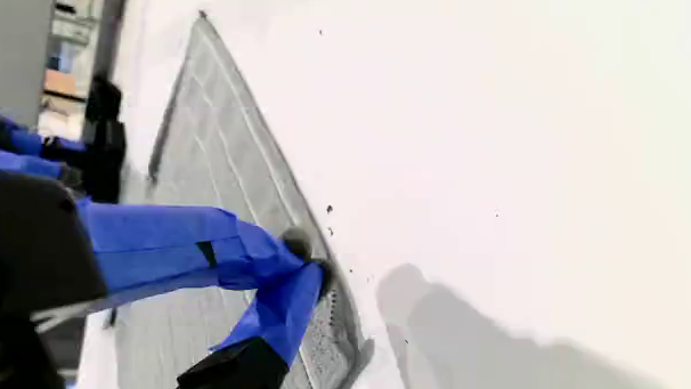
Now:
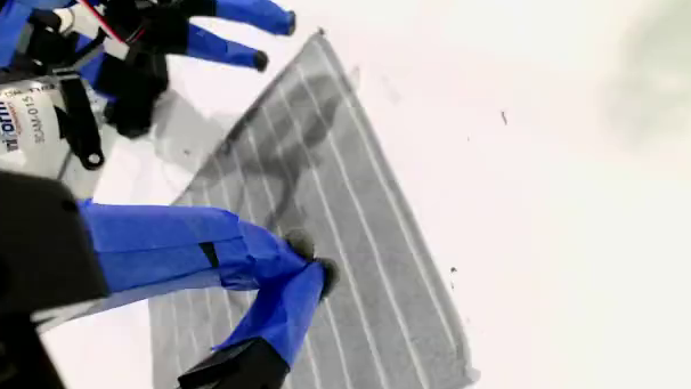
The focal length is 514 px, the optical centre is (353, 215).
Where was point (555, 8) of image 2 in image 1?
out of view
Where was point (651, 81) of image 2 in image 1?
out of view
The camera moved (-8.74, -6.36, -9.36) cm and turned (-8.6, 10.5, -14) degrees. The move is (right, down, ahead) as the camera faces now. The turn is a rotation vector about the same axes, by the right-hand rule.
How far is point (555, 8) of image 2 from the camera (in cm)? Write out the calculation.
Match in image 1: out of view, so can't triangulate
Depth by eye ≈ 24.2 cm
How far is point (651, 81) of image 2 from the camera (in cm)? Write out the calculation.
Match in image 1: out of view, so can't triangulate
Depth by eye ≈ 20.8 cm
